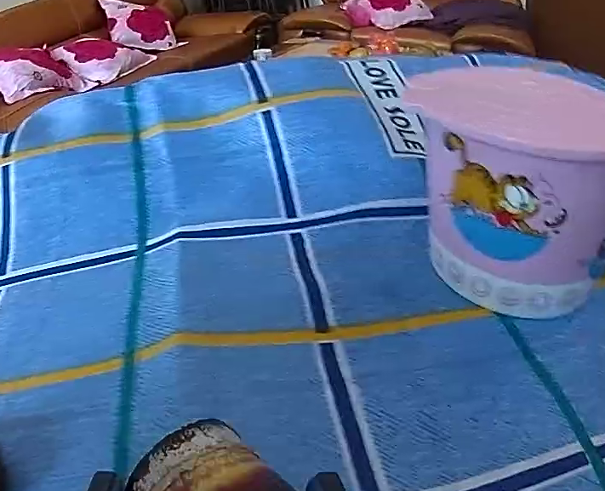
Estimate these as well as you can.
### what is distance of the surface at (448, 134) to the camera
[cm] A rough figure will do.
I'd say 19 cm.

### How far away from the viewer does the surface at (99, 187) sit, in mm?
Around 271 mm.

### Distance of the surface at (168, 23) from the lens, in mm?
2862 mm from the camera.

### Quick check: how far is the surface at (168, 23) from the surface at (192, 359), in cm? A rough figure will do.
Straight line: 310 cm.

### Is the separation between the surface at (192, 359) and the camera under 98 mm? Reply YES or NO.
NO

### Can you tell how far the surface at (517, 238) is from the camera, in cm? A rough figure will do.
I'd estimate 19 cm.

